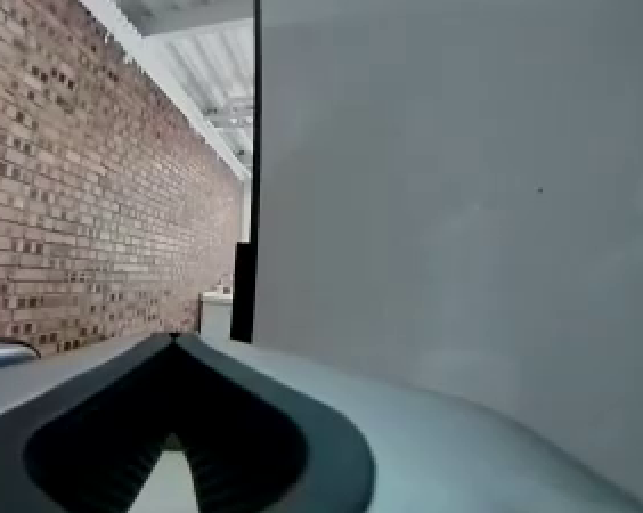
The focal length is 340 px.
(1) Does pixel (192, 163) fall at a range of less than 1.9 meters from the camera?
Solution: No
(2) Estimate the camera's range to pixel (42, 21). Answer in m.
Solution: Roughly 0.934 meters
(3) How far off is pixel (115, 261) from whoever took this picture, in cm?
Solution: Roughly 180.6 centimeters
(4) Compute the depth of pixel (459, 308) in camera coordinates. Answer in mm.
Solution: Roughly 300 millimeters
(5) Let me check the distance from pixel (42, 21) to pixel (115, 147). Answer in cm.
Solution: Roughly 85.2 centimeters
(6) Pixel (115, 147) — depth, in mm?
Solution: Roughly 1680 millimeters
